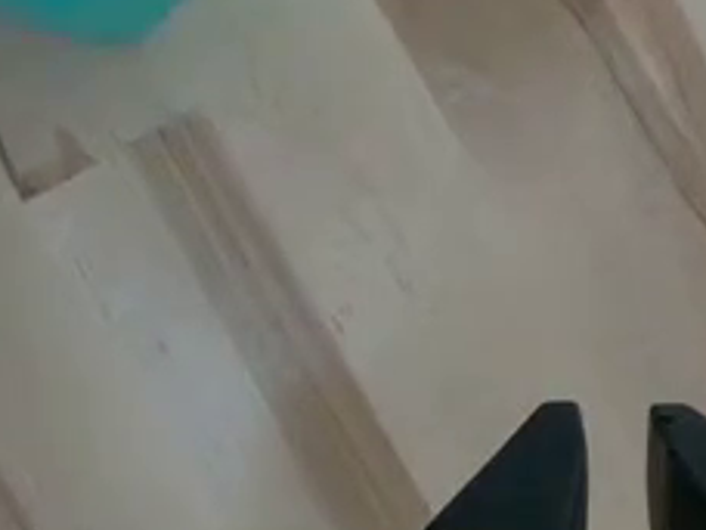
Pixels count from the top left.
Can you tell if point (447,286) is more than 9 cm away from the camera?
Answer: yes
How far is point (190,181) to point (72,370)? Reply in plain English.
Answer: ~4.7 cm
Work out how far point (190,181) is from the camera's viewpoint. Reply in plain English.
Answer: Maybe 22.9 cm.
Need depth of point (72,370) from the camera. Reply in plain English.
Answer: About 22.9 cm from the camera.
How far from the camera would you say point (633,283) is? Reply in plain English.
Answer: It's about 21.3 cm away.
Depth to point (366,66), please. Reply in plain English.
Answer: About 22.5 cm from the camera.
